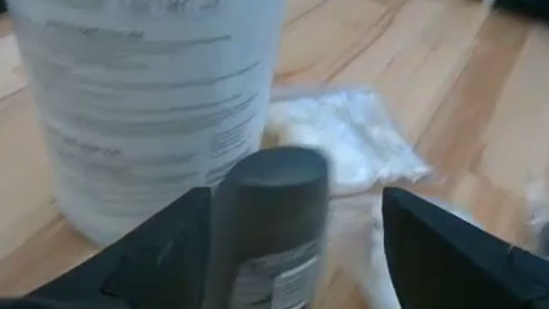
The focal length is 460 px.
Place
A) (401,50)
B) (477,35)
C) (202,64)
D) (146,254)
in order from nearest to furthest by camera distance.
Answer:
(146,254), (202,64), (401,50), (477,35)

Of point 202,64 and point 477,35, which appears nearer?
point 202,64

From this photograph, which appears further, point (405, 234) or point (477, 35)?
point (477, 35)

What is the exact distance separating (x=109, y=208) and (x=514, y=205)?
0.23 metres

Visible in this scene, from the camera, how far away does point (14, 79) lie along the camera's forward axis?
29.8 cm

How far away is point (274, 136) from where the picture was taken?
27.9 cm

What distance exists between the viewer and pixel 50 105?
16.4 cm

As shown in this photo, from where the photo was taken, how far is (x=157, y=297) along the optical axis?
0.07 metres

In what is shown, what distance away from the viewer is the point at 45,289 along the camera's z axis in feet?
0.20

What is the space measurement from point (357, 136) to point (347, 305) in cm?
10.7

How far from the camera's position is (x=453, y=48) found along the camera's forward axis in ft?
1.35

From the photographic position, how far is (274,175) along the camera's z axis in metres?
0.12

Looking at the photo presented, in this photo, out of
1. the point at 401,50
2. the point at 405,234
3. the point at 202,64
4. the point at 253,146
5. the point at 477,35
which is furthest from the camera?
the point at 477,35

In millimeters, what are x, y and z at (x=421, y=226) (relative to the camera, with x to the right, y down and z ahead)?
(27, 13, 87)

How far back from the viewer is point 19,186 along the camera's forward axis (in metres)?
0.24

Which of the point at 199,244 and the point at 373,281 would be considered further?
the point at 373,281

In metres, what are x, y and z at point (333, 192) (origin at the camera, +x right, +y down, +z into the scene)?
(0.033, 0.021, 0.258)

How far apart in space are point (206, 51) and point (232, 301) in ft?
0.26

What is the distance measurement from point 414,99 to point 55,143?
25.6 centimetres

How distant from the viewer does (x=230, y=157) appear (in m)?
0.19

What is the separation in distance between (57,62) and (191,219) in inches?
3.71

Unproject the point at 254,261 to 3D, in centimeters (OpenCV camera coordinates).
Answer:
(-0.6, 3.0, 12.8)
